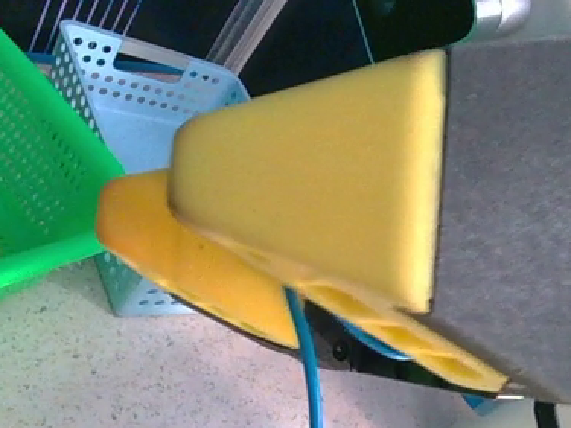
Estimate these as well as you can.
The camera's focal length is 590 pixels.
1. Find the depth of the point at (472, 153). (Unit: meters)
About 0.076 m from the camera.
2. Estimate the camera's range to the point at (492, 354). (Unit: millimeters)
75 mm or so.
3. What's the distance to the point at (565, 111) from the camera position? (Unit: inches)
It's 3.3 in away.
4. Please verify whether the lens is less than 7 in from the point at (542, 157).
Yes.
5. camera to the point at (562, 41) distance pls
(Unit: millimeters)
85 mm or so.
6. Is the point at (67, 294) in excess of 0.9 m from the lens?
No.
